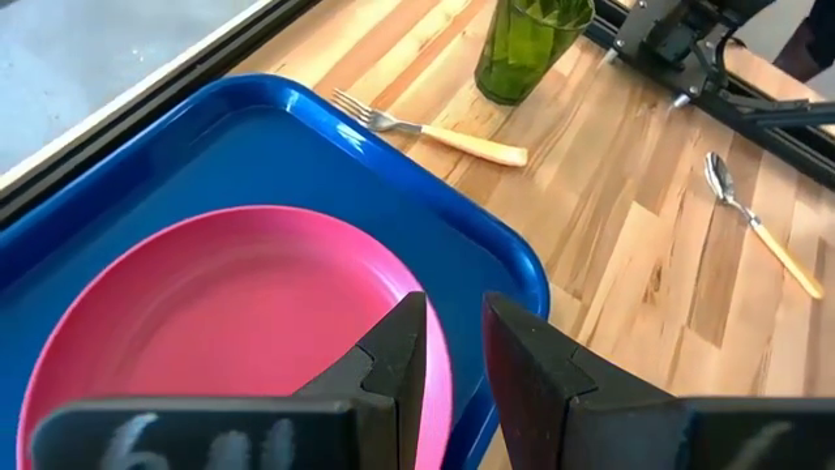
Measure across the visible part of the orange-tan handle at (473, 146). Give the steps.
Physical span: about 10.4 cm
Edges: (427, 135), (527, 159)
Span in the image = sqrt((527 - 427)^2 + (159 - 135)^2) = 103 px
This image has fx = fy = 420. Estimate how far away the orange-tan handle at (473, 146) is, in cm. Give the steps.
Depth = focal length * physical span / span in the image = 420 * 10.4 / 103 = 42.4 cm
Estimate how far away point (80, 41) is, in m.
1.32
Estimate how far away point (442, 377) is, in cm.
29.4
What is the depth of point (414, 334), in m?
0.08
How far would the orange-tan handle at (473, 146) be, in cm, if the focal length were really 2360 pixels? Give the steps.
Depth = focal length * physical span / span in the image = 2360 * 10.4 / 103 = 238.3 cm
